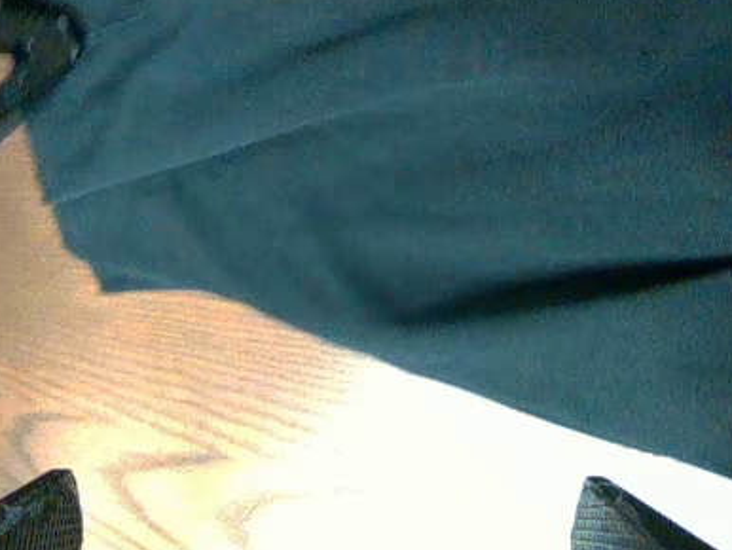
Would the black fabric near x=512, y=165 remain out ahead of the end effector after it moves 4.9 cm forward? yep
Which way, and how far, should the hand shift sideways to be centered on the black fabric near x=512, y=165? Round it. right: 5 cm
Determine the vertical component, in the gripper camera image, of the black fabric near x=512, y=165's offset from the gripper's pointing line. Round it. up: 3 cm
